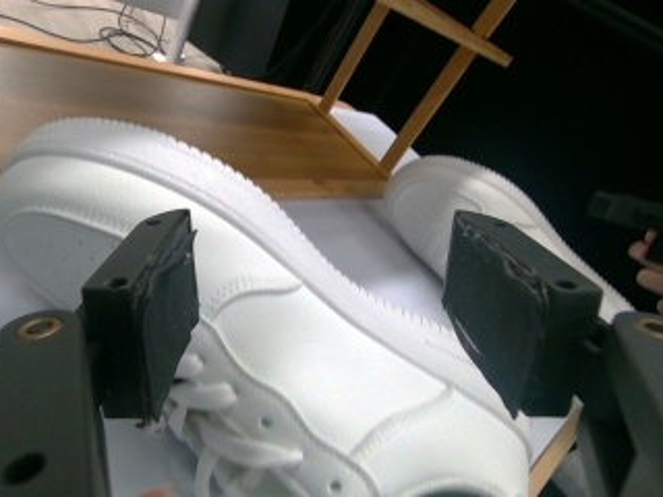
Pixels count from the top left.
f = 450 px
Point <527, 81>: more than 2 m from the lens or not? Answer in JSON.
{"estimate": false}
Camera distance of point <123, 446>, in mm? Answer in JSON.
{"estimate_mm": 189}
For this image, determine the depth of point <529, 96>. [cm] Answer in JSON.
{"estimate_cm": 131.9}
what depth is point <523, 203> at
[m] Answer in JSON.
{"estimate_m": 0.426}
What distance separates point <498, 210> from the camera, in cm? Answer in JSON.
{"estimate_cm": 41.4}
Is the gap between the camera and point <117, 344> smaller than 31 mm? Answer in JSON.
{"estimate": false}
